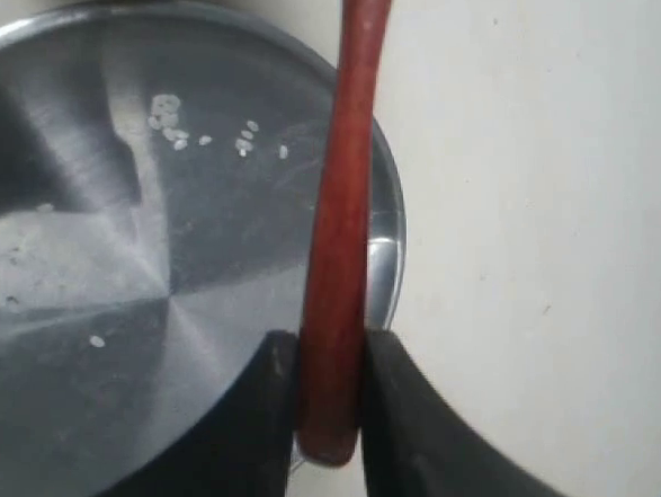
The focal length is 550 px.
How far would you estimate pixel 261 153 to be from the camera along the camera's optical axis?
0.679 ft

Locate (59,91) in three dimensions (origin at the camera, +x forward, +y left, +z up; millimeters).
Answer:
(160, 78, 45)

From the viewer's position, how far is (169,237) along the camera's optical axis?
0.654 ft

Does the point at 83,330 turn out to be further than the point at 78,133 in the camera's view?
Yes

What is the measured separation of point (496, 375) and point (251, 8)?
27.8cm

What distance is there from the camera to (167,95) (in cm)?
17.9

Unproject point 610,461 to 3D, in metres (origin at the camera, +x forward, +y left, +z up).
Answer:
(0.541, -0.267, -0.202)

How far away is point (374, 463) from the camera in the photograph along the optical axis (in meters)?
0.098

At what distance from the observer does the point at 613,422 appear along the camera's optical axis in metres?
0.514

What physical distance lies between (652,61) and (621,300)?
7.30 inches

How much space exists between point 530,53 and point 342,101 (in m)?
0.223

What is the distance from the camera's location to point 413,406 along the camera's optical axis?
87 mm

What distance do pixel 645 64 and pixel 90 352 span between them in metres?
0.370

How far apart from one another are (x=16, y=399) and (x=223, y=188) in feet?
0.316

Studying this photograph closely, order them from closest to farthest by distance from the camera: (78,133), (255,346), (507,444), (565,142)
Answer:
(78,133), (255,346), (565,142), (507,444)

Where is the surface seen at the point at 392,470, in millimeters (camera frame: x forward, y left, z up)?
(78, -8, -30)

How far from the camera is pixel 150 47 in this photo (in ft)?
0.547

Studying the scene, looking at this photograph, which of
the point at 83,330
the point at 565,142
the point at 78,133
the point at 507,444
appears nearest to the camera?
the point at 78,133

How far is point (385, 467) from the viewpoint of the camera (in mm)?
85

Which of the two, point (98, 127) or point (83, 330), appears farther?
point (83, 330)

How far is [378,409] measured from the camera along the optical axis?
92 millimetres

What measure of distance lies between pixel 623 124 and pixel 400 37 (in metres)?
0.212
